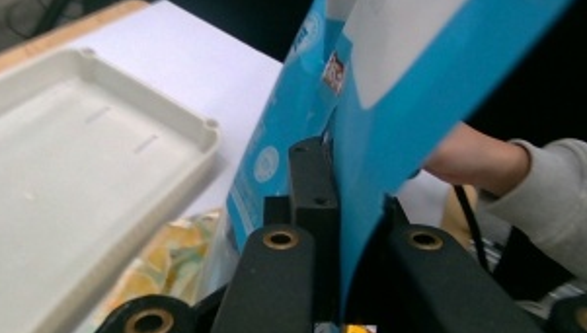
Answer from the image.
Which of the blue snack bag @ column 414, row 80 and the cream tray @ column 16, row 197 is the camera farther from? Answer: cream tray
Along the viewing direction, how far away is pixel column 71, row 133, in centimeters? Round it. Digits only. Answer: 42
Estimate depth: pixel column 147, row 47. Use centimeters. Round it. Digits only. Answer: 55
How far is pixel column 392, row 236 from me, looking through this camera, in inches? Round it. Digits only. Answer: 3
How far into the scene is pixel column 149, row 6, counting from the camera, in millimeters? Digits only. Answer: 618
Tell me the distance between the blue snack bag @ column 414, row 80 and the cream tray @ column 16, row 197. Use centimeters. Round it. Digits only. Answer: 38
